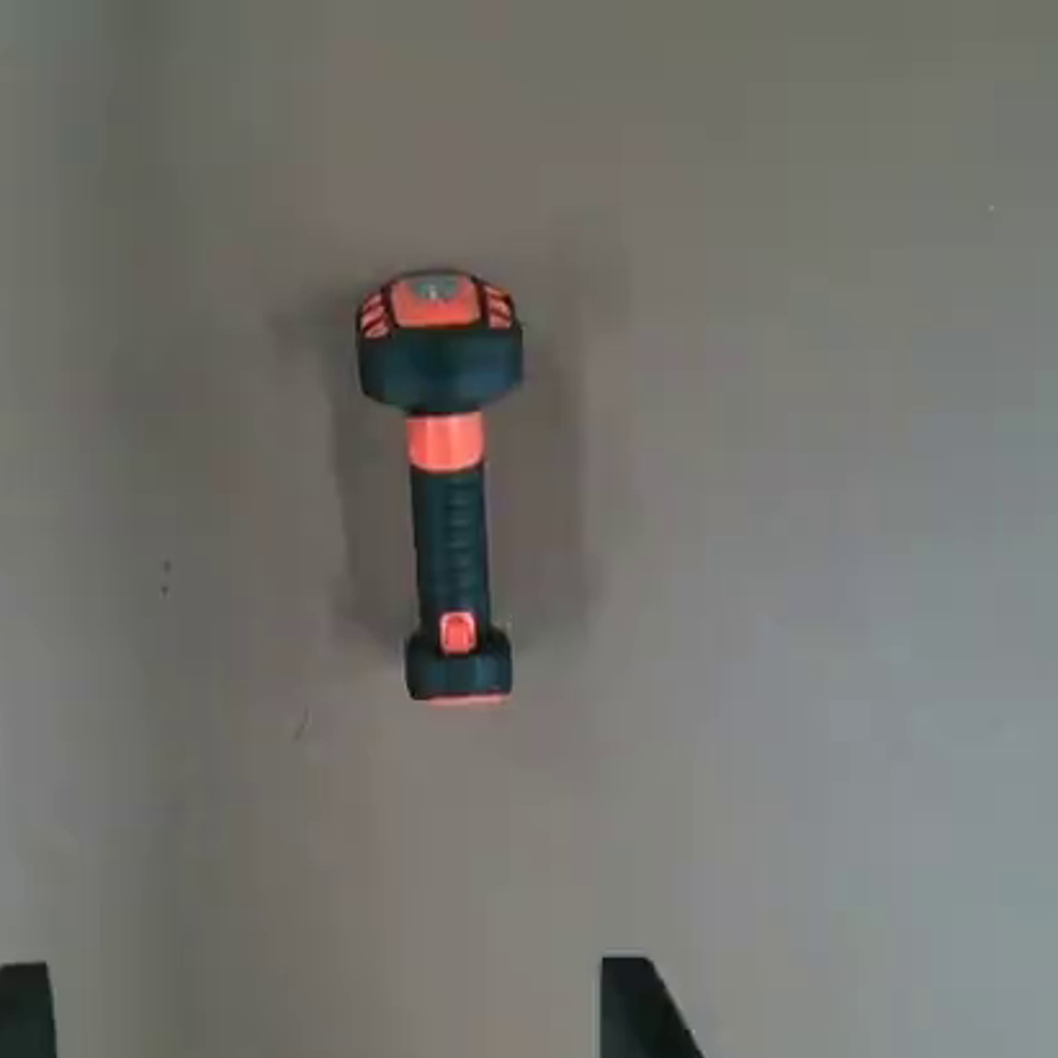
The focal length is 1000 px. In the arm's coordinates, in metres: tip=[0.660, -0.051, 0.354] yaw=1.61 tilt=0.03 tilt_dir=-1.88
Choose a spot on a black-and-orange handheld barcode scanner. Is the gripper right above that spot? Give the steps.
Black-and-orange handheld barcode scanner: pixel (441, 335)
Spot straight below the gripper: (396, 660)
Gap right in the image ≈ 0.022 m
Gap up in the image ≈ 0.142 m
Image right, in the arm's axes = (cos(yaw), sin(yaw)) = (cos(1.61), sin(1.61)) = (-0.039, 0.999)
Image up, in the arm's axes = (-sin(yaw), cos(yaw)) = (-0.999, -0.039)
Move = gap right · image right + gap up · image up = 0.022 · (-0.039, 0.999) + 0.142 · (-0.999, -0.039) = (-0.143, 0.016) m
New position = tip + move = (0.660, -0.051) + (-0.143, 0.016) = (0.517, -0.035) m
Distance to move = √((-0.143)² + 0.016²) = 0.144 m
Lined up (within 0.02 m)? 0.144 ≥ 0.02, so no
